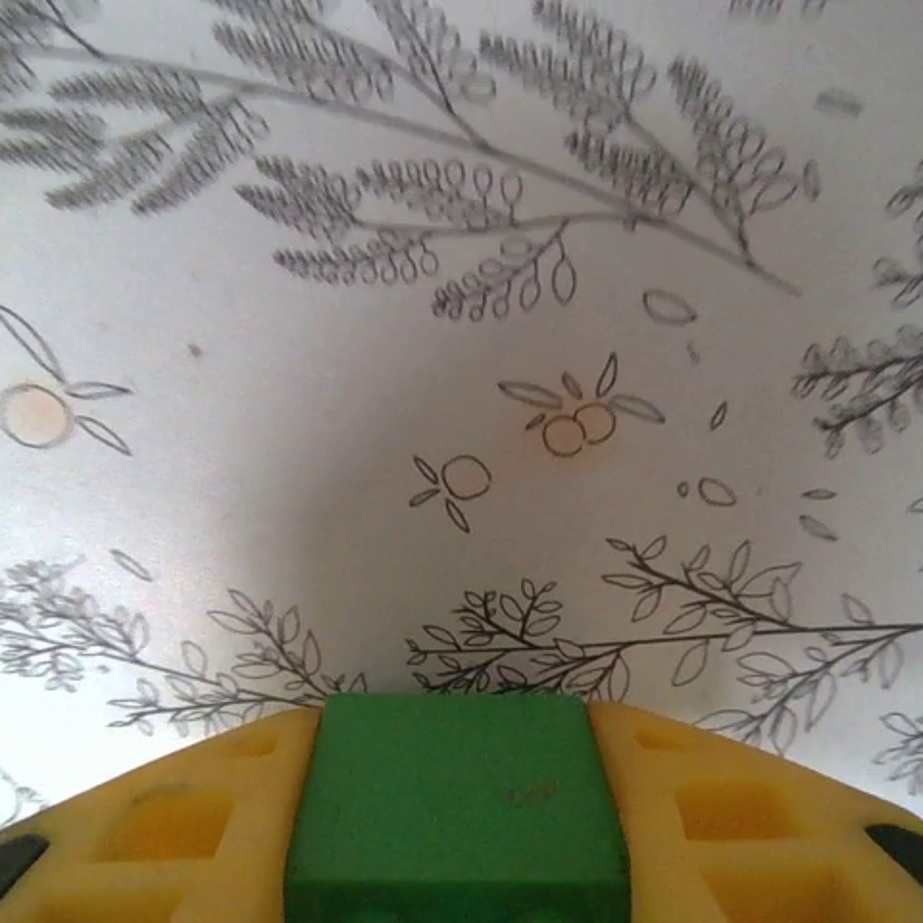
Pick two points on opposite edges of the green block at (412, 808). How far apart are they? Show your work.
Physical span ≈ 3.0 cm
Opposite edges: (299, 808), (616, 808)
Span in pixels = 616 − 299 = 317 px
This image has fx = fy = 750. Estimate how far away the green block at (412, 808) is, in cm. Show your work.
Depth = focal length × physical span ÷ span in pixels = 750 × 3.0 ÷ 317 = 7.1 cm
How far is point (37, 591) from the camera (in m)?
0.10
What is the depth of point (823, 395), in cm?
8.9
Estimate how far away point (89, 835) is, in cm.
6.3
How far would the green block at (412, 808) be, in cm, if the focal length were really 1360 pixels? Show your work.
Depth = focal length × physical span ÷ span in pixels = 1360 × 3.0 ÷ 317 = 12.9 cm
